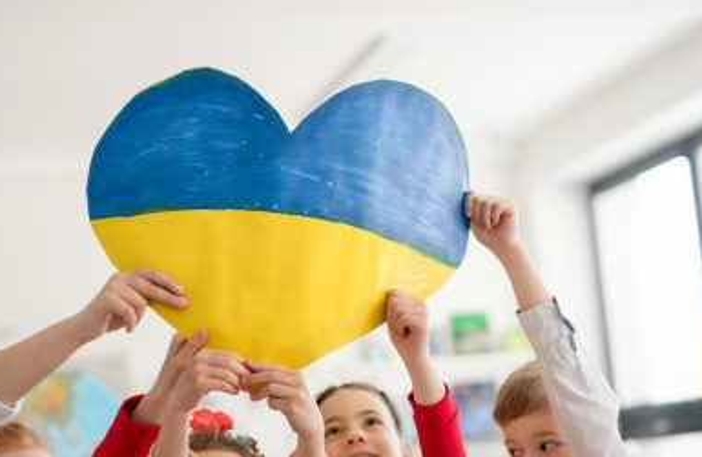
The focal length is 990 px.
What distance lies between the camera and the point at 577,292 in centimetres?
610

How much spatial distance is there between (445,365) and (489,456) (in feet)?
1.88

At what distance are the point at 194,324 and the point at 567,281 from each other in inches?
199

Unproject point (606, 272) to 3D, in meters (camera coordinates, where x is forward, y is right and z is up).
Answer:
(6.12, 1.55, -0.27)

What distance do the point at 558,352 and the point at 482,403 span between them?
4.39 metres

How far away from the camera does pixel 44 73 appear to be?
461 cm

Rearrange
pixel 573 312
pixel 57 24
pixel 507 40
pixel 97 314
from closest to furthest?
1. pixel 97 314
2. pixel 57 24
3. pixel 507 40
4. pixel 573 312

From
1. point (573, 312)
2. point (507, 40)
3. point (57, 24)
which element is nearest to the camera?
point (57, 24)

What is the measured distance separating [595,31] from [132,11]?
87.8 inches

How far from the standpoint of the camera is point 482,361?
5771mm

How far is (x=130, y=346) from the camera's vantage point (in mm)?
5354

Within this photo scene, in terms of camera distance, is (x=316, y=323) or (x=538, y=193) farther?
(x=538, y=193)

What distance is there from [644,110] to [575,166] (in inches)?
29.1

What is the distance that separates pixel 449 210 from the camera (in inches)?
54.1

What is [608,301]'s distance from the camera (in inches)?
240

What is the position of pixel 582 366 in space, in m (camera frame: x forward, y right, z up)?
(1.48, 0.34, -0.21)

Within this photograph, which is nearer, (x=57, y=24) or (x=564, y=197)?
(x=57, y=24)

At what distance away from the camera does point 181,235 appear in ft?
4.06

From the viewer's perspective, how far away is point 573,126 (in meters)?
5.83

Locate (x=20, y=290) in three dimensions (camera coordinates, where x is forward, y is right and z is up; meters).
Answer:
(5.54, -1.87, -0.35)

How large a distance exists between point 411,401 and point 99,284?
4.35 meters

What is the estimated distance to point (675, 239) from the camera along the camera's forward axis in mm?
5516

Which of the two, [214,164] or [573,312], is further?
[573,312]
